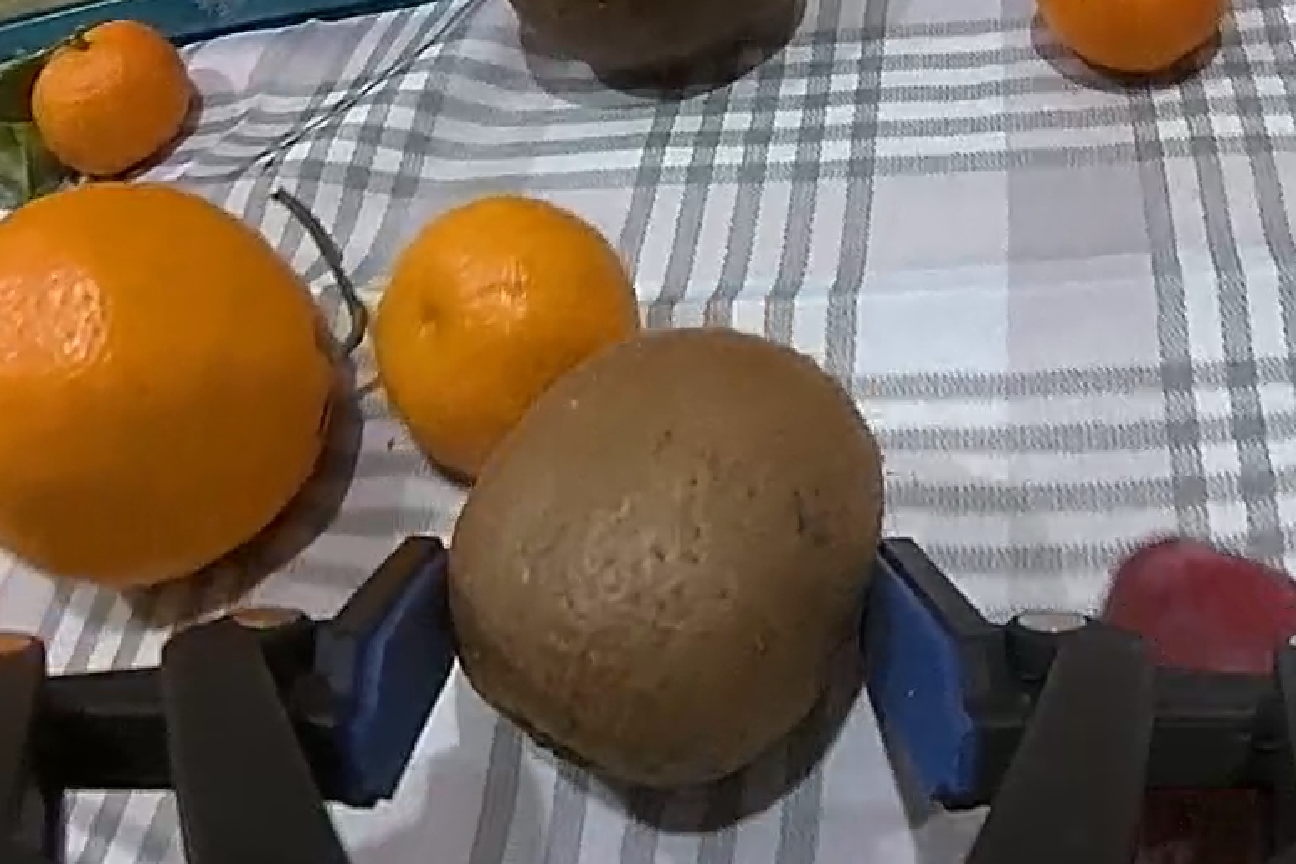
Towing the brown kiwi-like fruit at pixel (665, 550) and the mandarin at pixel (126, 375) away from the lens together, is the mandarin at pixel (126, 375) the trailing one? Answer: No.
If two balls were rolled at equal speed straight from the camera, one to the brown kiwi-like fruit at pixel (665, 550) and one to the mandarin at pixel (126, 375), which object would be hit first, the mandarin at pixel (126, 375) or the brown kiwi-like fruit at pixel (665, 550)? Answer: The brown kiwi-like fruit.
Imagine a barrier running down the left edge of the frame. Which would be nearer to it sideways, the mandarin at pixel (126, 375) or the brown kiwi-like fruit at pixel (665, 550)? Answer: The mandarin.
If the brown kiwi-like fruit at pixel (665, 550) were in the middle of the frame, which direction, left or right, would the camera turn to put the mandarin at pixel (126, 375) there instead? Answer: Left.
